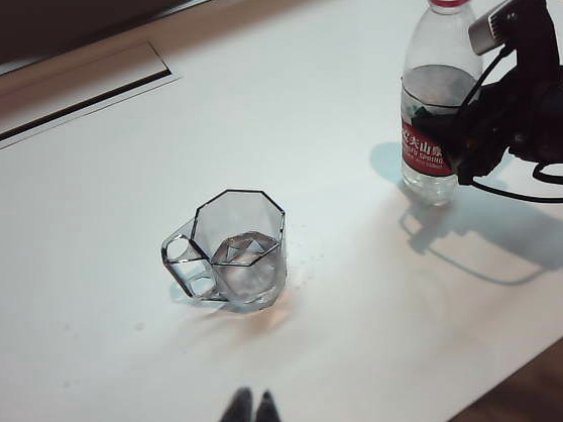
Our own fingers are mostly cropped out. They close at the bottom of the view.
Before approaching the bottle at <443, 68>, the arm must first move 13 cm right and 1 cm up.
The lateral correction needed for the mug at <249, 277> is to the left.
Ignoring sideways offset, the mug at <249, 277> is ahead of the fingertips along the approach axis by 26 cm.
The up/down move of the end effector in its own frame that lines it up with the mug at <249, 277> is 15 cm down.
